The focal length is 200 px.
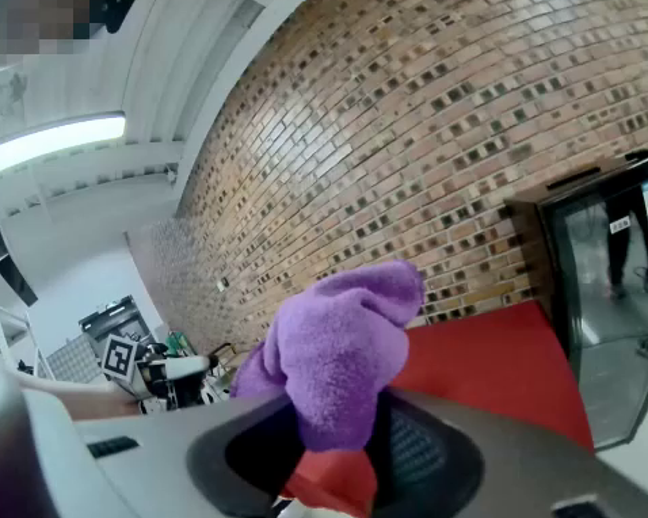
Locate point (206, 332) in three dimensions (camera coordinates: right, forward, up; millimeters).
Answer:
(-1931, 2961, -1165)

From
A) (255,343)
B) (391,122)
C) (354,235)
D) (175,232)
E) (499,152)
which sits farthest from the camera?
(175,232)

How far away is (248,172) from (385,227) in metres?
0.983

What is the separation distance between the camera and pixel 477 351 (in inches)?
16.74

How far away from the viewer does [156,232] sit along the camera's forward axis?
2.972 m

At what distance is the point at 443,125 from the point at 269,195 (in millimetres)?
1020

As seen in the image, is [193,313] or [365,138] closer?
[365,138]

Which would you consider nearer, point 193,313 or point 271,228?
point 271,228

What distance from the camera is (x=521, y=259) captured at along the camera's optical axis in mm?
624

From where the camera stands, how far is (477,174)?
647 mm

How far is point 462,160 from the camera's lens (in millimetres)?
664

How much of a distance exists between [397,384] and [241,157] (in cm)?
153.8

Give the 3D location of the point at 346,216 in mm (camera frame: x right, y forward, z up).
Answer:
(111, 1022, 217)

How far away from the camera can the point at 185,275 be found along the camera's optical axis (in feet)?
8.724

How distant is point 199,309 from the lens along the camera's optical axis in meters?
2.746

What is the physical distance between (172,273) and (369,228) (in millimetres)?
3445

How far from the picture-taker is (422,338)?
0.635 meters

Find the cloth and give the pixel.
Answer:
(336, 345)
